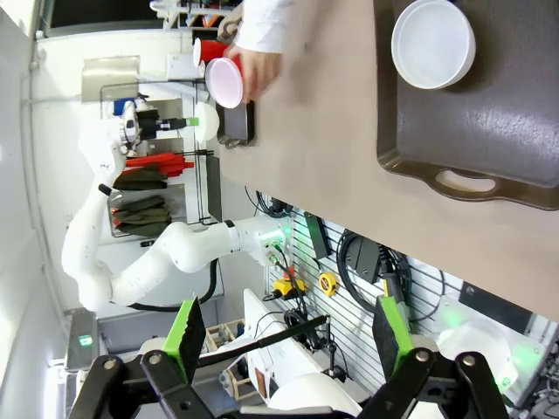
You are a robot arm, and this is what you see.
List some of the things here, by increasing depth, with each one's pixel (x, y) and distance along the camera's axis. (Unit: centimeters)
1. brown serving tray: [500, 122]; 29.0 cm
2. white bowl: [433, 46]; 33.6 cm
3. yellow tape measure: [327, 281]; 88.4 cm
4. black tray: [237, 128]; 97.4 cm
5. dark green cloth: [148, 177]; 405.9 cm
6. red cloth: [172, 164]; 415.1 cm
7. dark green cloth: [151, 215]; 422.6 cm
8. dark green cloth: [154, 230]; 427.1 cm
9. dark green cloth: [157, 201]; 427.8 cm

